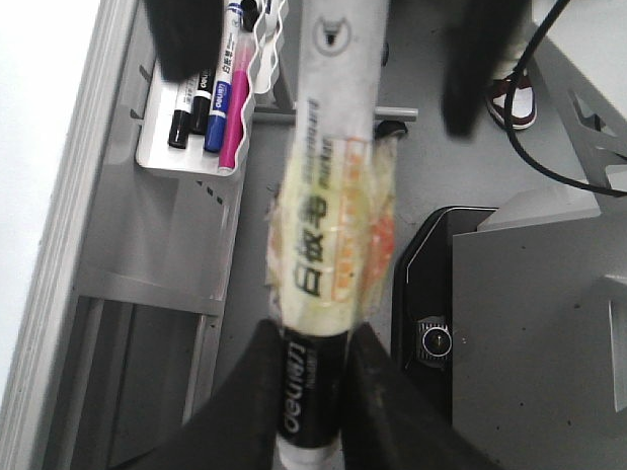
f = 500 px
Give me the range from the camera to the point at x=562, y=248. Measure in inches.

about 22.3 inches

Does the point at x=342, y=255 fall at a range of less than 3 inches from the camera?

no

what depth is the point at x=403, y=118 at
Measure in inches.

about 41.7 inches

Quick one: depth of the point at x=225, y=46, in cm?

about 43.9 centimeters

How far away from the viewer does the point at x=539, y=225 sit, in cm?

about 61.7 centimeters

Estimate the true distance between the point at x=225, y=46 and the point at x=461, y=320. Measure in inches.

about 23.0 inches

